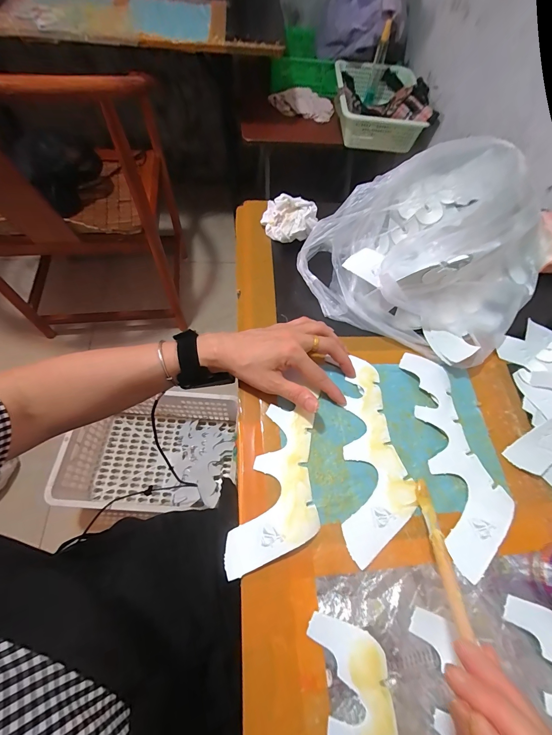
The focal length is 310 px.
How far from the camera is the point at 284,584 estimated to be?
0.908ft

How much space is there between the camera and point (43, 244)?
0.81m

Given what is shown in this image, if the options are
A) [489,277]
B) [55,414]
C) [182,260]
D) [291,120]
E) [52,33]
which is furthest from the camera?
[182,260]

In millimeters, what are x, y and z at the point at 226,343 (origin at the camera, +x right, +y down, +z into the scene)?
(-53, -26, 333)

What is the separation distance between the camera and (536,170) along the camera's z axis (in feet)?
1.98

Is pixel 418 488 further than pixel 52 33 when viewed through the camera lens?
No

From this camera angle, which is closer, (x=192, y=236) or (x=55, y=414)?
(x=55, y=414)

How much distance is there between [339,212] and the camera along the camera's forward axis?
1.317 ft

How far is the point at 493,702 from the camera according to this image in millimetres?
157

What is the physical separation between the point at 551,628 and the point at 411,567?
120 millimetres

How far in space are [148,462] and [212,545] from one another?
54.7 centimetres

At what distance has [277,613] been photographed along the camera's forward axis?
0.874 ft

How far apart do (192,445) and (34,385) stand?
69.8 cm

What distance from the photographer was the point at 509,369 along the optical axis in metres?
0.40

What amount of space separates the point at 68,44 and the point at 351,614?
1.21 m

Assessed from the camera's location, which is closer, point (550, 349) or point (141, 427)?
point (550, 349)

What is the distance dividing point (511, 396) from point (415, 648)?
0.29 m

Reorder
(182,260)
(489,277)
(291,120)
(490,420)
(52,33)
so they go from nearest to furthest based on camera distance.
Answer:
1. (490,420)
2. (489,277)
3. (52,33)
4. (291,120)
5. (182,260)

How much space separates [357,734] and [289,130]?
1.43 metres

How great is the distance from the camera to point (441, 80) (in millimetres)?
903

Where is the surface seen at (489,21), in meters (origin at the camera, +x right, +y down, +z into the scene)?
(0.519, -0.842, 0.747)

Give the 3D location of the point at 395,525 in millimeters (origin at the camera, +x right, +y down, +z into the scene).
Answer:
(117, 154, 300)

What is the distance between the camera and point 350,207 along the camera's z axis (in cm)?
39.8
